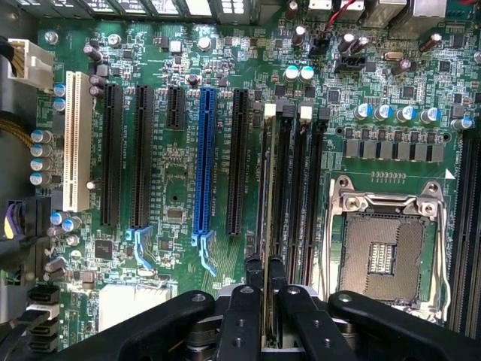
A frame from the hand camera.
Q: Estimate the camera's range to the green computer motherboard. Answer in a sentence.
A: From where the picture was taken, the green computer motherboard is about 182 millimeters away.
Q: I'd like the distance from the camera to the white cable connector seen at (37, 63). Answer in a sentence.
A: Relative to the camera, the white cable connector seen at (37, 63) sits at a depth of 175 millimeters.
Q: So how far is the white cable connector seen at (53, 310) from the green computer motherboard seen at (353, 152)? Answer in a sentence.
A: distance from the white cable connector seen at (53, 310) to the green computer motherboard seen at (353, 152) is roughly 221 millimeters
